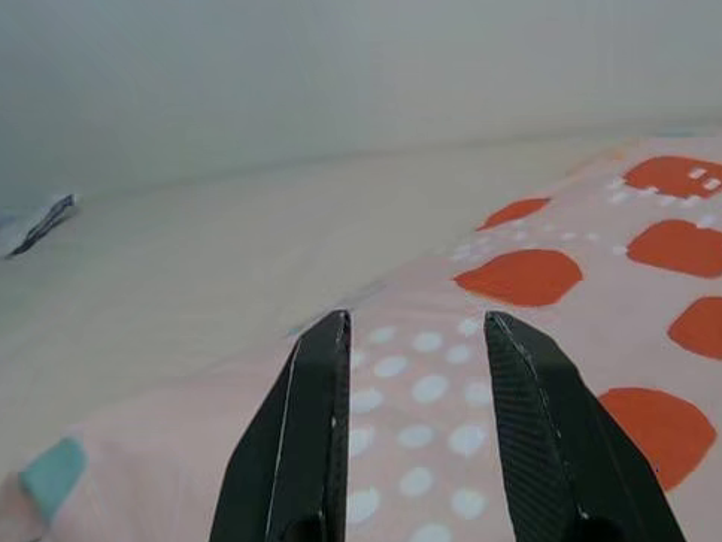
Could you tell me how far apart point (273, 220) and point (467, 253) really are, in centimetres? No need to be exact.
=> It's about 51 centimetres.
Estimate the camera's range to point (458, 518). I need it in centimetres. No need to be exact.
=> Approximately 20 centimetres.
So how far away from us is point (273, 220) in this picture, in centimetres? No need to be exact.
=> Depth: 83 centimetres.
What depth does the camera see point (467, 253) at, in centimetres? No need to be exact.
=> I'd estimate 35 centimetres.
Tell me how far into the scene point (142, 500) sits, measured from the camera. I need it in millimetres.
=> It's about 232 millimetres away.
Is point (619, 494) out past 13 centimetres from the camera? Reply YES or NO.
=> NO
